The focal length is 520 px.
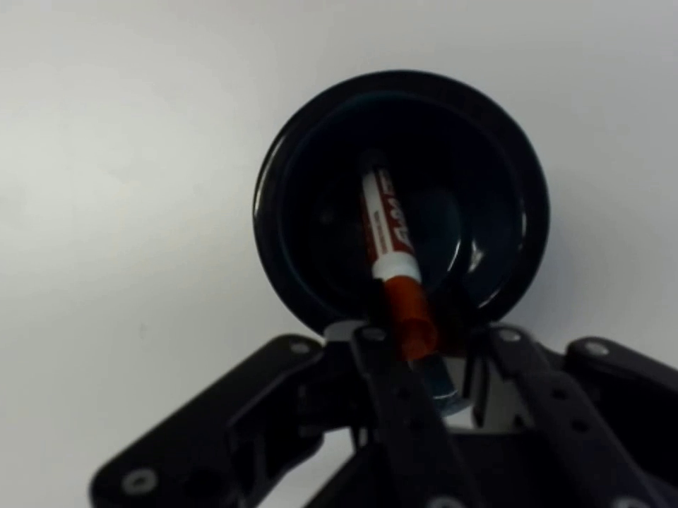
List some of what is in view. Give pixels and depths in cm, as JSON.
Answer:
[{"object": "marker", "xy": [385, 226], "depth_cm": 19.6}]

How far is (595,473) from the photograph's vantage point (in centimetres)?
7.7

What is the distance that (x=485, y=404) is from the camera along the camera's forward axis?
12.7 cm

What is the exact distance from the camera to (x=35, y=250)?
27.1cm

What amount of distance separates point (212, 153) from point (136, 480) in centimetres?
21.5

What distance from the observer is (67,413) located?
268mm

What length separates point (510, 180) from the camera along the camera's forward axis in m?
0.185

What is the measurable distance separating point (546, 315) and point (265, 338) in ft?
0.476

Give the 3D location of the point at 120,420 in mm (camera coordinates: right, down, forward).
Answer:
(-115, 88, 267)

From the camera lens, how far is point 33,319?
10.61 inches

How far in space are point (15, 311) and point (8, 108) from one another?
0.363 ft

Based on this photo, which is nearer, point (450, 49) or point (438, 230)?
point (438, 230)

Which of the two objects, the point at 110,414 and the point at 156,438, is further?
the point at 110,414

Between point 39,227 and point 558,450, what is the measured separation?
0.275m

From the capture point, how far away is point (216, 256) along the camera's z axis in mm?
271

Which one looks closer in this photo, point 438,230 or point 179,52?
point 438,230

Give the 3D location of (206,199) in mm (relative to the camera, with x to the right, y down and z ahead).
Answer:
(-71, -29, 272)

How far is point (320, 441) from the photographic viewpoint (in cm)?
12.6
